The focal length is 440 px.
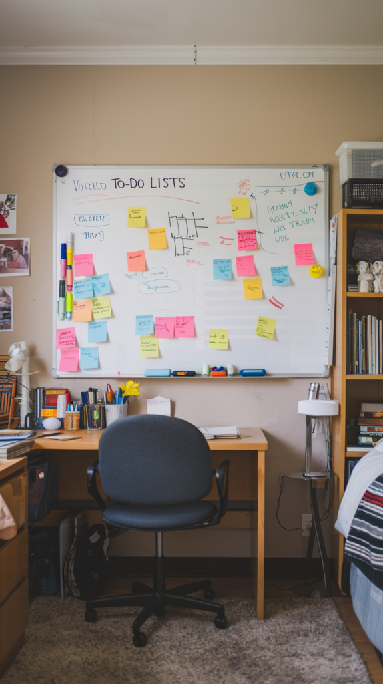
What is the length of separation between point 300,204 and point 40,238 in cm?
141

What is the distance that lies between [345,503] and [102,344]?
1.41 meters

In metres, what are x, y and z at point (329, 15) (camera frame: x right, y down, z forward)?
(0.66, -1.56, 2.10)

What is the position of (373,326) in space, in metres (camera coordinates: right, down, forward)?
(0.90, -0.08, 2.18)

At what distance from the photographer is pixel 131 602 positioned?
1818 millimetres

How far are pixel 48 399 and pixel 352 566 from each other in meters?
1.63

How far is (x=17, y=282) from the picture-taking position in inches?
94.6

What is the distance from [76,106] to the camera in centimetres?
238

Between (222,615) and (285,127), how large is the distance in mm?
2363

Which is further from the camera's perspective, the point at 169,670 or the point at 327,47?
the point at 327,47

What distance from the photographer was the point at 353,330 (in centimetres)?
218

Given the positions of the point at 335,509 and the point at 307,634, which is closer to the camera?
the point at 307,634

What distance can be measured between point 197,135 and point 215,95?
238mm

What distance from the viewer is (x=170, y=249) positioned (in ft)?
7.74

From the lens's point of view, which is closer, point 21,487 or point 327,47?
point 21,487

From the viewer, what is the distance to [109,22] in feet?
7.05

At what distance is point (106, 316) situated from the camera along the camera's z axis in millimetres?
2361

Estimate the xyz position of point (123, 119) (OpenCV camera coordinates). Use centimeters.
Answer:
(-37, -120, 238)

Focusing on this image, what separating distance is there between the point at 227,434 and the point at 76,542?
89 cm

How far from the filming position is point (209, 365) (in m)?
2.35

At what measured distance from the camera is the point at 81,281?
2367mm
